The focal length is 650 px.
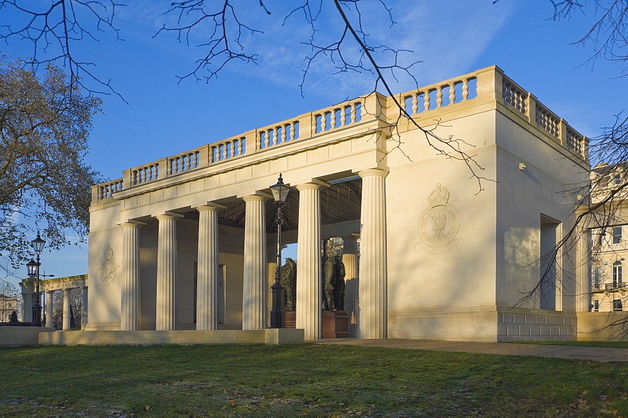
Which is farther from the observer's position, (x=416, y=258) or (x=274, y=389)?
(x=416, y=258)

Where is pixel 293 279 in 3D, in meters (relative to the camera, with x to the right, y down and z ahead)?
(-1.07, 3.68, 33.97)

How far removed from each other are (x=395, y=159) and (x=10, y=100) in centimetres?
1656

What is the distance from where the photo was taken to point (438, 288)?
21.1m

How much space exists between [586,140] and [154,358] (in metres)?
20.0

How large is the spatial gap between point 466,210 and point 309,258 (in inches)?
256

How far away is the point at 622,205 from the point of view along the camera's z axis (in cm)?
2375

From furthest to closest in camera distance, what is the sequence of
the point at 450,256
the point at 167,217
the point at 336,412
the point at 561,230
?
the point at 167,217 > the point at 561,230 > the point at 450,256 > the point at 336,412

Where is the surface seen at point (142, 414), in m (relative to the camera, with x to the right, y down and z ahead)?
(-2.62, 3.13, 9.90)

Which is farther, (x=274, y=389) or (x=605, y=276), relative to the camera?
(x=605, y=276)

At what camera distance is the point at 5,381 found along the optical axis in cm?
1438

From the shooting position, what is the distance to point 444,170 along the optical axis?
2145 cm

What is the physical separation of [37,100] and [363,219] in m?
15.2

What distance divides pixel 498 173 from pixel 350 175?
591cm

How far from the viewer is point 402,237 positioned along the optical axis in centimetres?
2248

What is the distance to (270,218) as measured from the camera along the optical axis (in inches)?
1521

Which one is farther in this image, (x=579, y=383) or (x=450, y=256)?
(x=450, y=256)

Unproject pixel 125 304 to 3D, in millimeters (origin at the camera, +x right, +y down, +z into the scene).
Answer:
(-9554, 4833, 32875)

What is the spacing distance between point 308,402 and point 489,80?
45.3ft

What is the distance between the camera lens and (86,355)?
1886 cm

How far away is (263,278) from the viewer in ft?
89.2

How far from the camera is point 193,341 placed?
66.3ft

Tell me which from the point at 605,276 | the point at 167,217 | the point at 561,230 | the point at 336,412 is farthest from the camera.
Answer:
the point at 605,276
